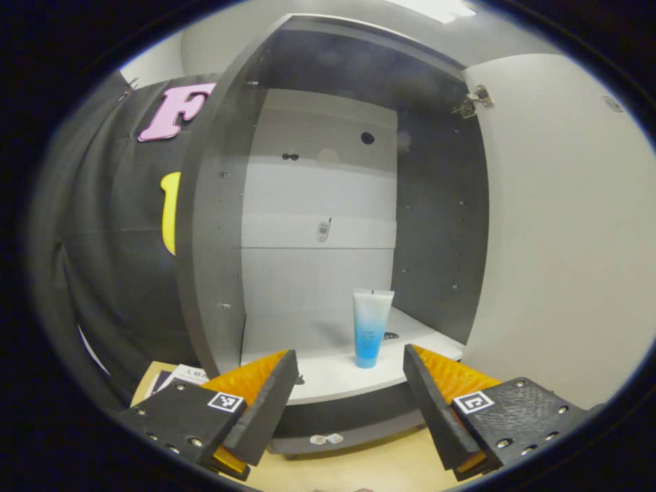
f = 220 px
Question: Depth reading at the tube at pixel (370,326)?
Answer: 27.7 cm

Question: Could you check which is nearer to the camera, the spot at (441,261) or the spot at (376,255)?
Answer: the spot at (441,261)

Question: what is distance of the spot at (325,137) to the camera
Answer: 49.9 cm

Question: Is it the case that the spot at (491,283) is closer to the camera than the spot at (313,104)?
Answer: yes

